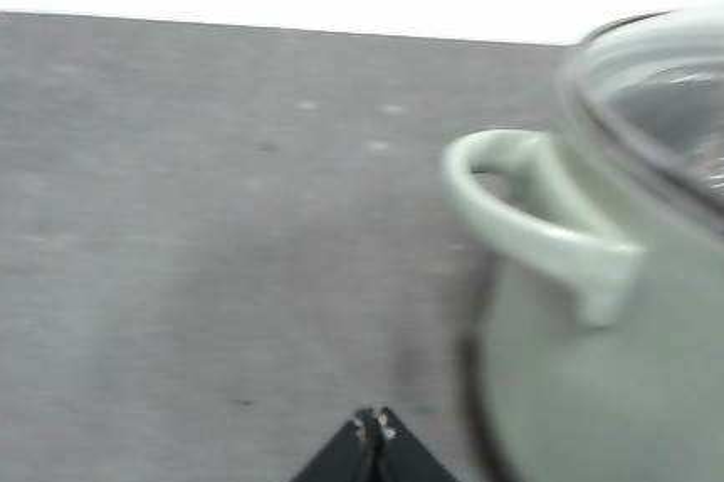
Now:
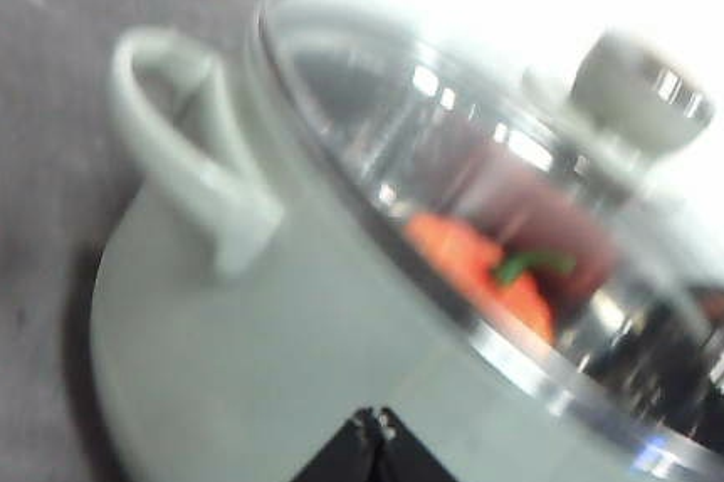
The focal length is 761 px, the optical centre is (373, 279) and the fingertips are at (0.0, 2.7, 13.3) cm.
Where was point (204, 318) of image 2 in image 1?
[586, 370]
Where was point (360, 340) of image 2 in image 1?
out of view
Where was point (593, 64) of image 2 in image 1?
out of view
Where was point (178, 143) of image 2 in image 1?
[518, 215]
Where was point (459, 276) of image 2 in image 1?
out of view
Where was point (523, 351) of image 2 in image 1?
out of view
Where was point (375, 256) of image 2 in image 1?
out of view
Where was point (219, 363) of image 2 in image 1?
[614, 413]
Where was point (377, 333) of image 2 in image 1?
out of view
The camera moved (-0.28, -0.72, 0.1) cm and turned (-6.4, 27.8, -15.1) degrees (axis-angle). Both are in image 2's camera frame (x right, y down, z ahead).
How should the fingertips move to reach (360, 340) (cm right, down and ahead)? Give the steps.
In image 1: out of view, so can't triangulate
Estimated depth ≈ 18.8 cm
Right of the camera = (x - centre x) · depth / focal length = (360 - 373) · 18.8 / 761 = -0.3 cm
Down from the camera = (y - centre y) · depth / focal length = (340 - 279) · 18.8 / 761 = 1.5 cm
Offset = (right, down, depth) - fingertips = (-0.3, 1.5, 18.8) - (0.0, 2.7, 13.3) = (-0.3, -1.2, 5.5) cm
Between the fingers? no
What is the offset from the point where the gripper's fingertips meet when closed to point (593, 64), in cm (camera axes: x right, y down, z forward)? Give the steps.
In image 1: out of view, so can't triangulate
Estimated depth ≈ 24.7 cm
Right of the camera = (x - centre x) · depth / focal length = (593 - 373) · 24.7 / 761 = 7.1 cm
Down from the camera = (y - centre y) · depth / focal length = (64 - 279) · 24.7 / 761 = -7.0 cm
Offset = (right, down, depth) - fingertips = (7.1, -7.0, 24.7) - (0.0, 2.7, 13.3) = (7.1, -9.7, 11.4) cm
Between the fingers? no
